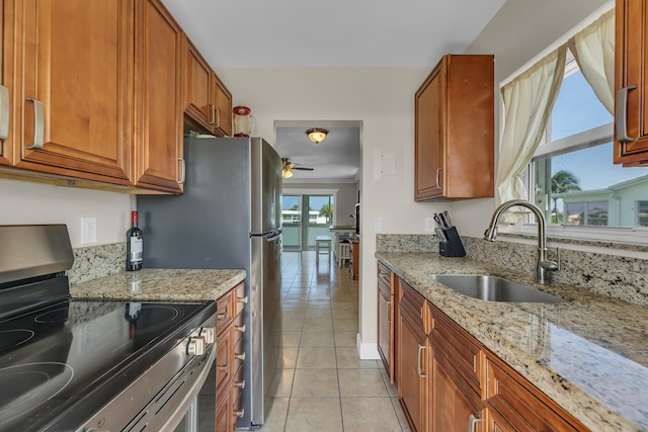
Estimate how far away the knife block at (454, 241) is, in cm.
208.6
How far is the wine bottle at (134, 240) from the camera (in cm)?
150.9
